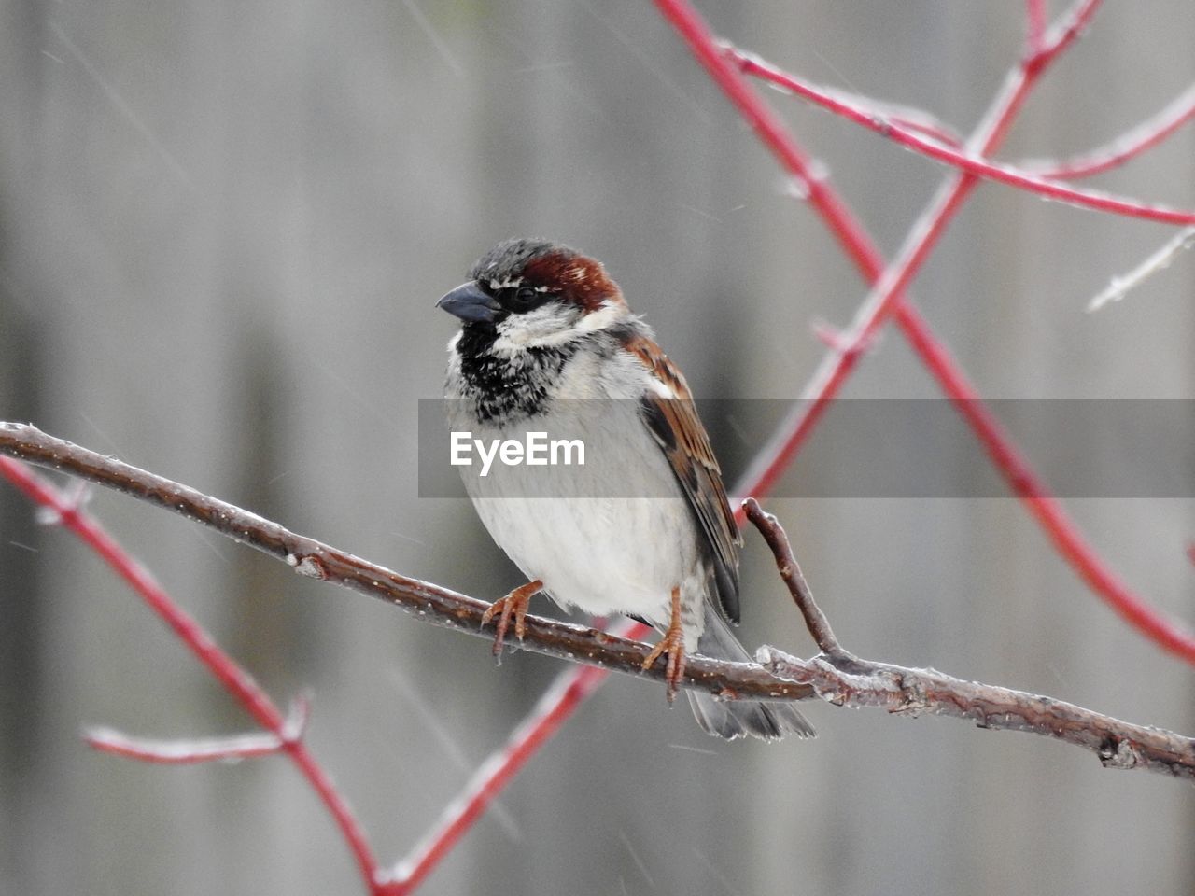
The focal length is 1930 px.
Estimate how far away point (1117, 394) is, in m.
0.59
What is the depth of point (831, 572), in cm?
57.4
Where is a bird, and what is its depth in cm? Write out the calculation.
Location: (623, 479)
Edge pixels: (486, 254), (738, 734)
Span in pixels = sqrt((738 - 486)^2 + (734 - 254)^2) = 542 px
True span ≈ 13.0 cm
Depth = focal length * true span / span in pixels = 1930 * 13.0 / 542 = 46.3 cm
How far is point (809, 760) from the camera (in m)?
0.57
